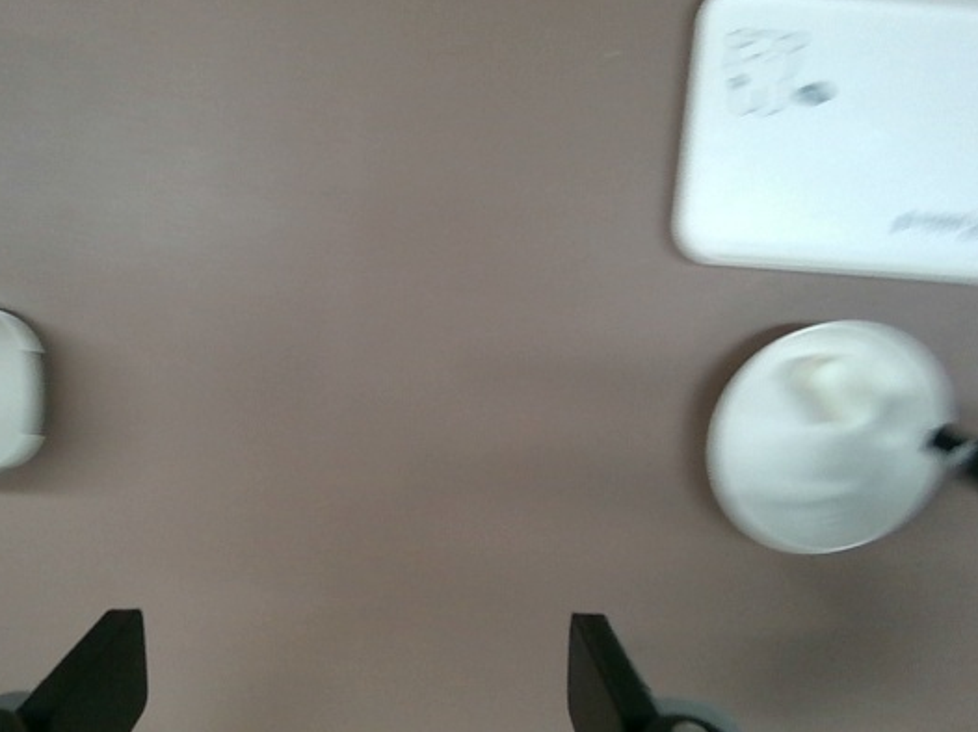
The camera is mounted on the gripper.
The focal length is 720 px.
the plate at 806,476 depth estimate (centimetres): 62.0
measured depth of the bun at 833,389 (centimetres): 60.9
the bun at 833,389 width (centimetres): 22.3
